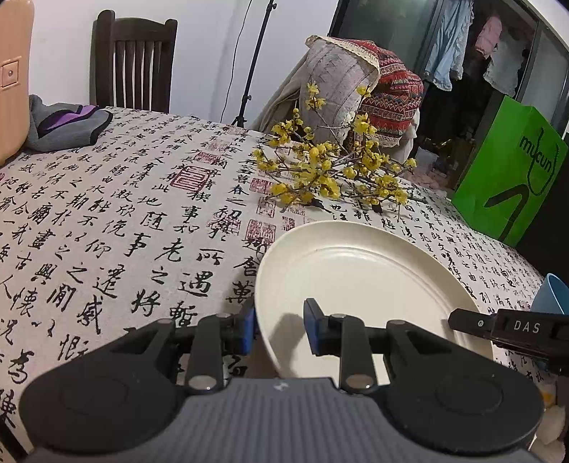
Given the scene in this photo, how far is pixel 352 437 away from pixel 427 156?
386.3cm

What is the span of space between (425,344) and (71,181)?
334 millimetres

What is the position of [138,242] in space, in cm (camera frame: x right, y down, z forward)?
(-11.6, 0.8, 19.2)

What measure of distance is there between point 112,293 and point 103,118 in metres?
0.379

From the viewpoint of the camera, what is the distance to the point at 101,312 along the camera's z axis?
0.136 metres

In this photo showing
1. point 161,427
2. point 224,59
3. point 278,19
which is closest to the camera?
point 161,427

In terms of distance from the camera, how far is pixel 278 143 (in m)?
0.430

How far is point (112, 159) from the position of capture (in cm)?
28.1

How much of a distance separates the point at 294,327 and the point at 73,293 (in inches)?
5.98

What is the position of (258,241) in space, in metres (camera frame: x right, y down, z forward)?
(-0.022, 0.009, 0.235)

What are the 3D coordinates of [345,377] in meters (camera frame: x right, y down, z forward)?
(0.016, 0.037, 0.061)

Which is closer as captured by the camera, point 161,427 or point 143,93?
point 161,427

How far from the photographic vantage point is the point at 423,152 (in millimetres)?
3199

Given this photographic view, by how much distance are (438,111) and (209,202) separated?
352.5cm

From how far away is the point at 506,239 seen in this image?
1.439 ft

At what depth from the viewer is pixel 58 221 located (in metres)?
0.179

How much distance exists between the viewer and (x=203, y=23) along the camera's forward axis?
97.0cm

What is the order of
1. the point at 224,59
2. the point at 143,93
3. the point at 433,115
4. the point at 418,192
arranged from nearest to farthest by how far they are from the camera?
the point at 418,192 → the point at 143,93 → the point at 224,59 → the point at 433,115

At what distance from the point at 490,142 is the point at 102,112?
755 millimetres

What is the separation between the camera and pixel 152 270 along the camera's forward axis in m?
0.177

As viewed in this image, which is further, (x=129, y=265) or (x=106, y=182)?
(x=106, y=182)

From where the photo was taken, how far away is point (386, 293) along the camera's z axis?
0.209m

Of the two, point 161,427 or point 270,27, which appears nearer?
point 161,427
